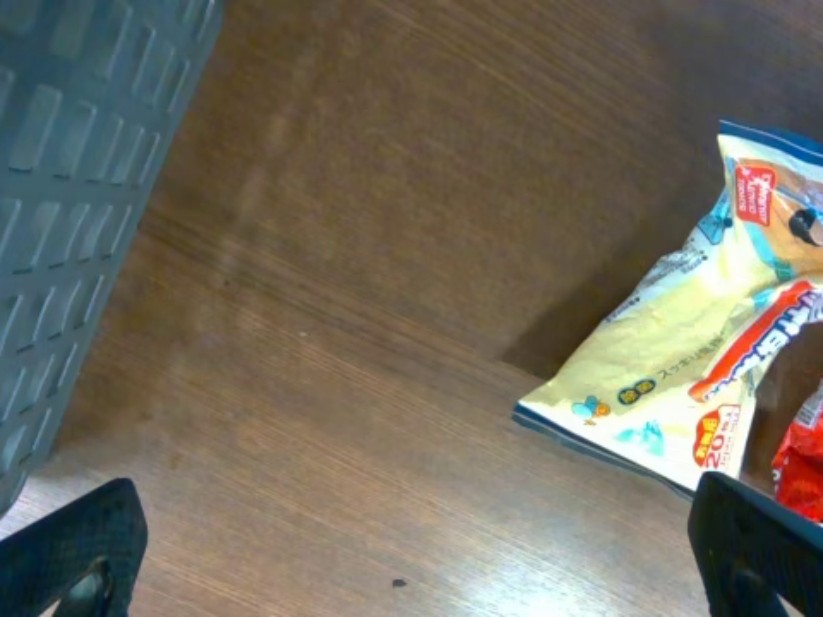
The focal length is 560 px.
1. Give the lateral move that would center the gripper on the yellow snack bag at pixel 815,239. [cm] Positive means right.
16.8
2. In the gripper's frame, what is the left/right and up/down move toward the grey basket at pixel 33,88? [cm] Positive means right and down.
[-11.0, -6.0]
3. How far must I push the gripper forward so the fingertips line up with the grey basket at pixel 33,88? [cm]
9.9
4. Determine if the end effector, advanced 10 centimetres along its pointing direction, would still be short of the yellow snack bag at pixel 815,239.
yep
